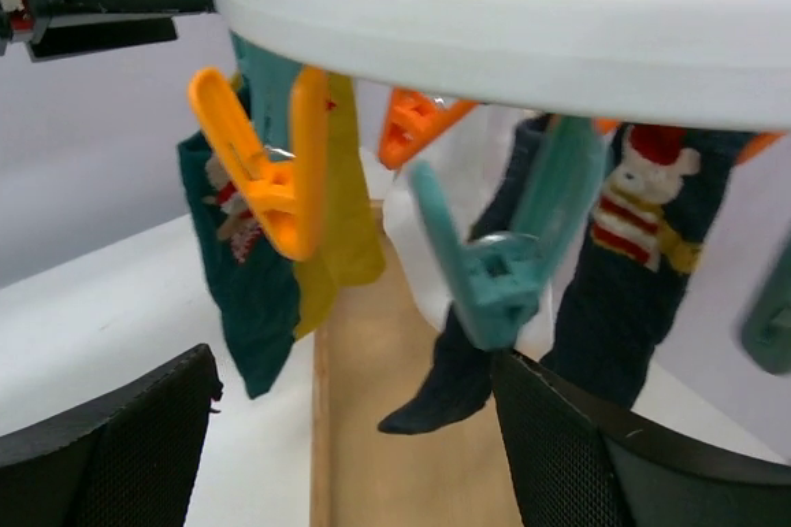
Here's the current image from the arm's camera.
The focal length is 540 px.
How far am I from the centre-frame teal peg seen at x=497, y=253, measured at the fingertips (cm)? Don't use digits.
Five centimetres
